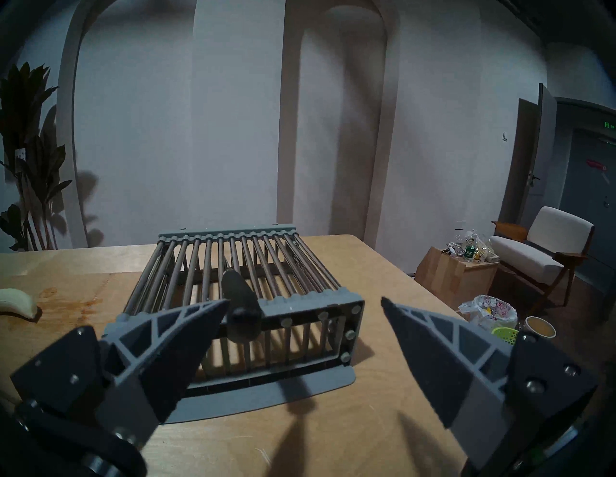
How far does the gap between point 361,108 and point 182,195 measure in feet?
4.569

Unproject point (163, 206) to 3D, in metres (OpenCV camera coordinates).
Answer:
(-0.930, -0.214, 1.477)

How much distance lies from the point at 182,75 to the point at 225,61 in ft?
1.038

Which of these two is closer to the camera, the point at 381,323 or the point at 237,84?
the point at 381,323

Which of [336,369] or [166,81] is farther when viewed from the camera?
[166,81]

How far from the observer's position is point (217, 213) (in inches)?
56.31

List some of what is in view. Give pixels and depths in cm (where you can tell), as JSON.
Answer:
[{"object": "knife handle", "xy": [242, 320], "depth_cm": 12.9}, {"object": "banana", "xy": [16, 303]}]

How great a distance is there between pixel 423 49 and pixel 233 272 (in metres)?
2.040

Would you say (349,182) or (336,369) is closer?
(336,369)

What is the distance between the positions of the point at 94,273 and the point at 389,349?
1.502 ft

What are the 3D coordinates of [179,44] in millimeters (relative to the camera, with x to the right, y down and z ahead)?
(-746, -1166, 1167)

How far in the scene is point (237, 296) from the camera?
14.6 cm

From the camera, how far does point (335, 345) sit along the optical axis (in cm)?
24.3

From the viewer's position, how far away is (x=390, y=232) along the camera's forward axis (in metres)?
1.845

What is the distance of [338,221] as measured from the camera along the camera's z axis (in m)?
1.904

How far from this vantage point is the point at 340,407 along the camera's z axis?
20.0 cm

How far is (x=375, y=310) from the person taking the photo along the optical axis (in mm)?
342

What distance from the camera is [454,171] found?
1851 millimetres
